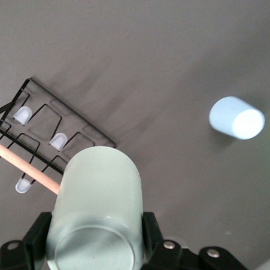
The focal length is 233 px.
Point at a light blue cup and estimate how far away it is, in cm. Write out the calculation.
Position in the image: (236, 118)
Edge pixels: (212, 107), (261, 131)
Apparent size = √((261 - 212)² + (131 - 107)²) = 55 px
Physical size ≈ 10.4 cm
Distance from the camera = focal length · physical size / apparent size = 233 · 10.4 / 55 = 44.1 cm
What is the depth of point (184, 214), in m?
0.581
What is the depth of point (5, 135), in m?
0.486
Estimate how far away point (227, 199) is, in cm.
57.0
